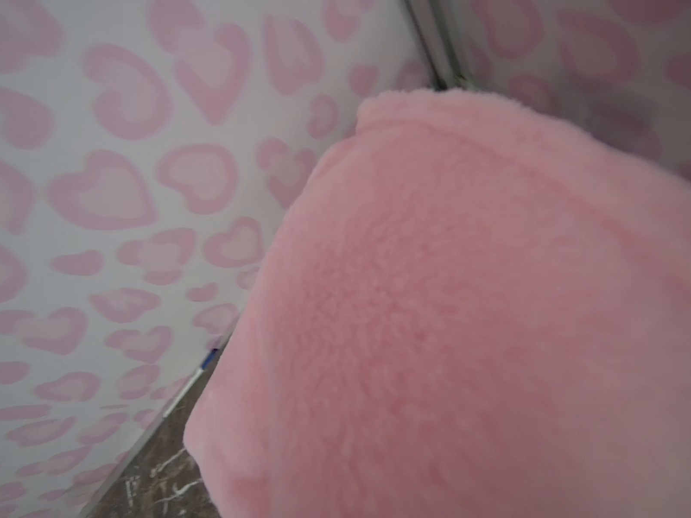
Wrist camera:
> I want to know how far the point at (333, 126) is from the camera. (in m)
0.317m
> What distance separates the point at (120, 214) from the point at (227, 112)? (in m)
0.132m
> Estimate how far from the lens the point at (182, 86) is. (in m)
0.228m
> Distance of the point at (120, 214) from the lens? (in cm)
26.4cm
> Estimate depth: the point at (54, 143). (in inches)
8.3in
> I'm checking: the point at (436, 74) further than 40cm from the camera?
no
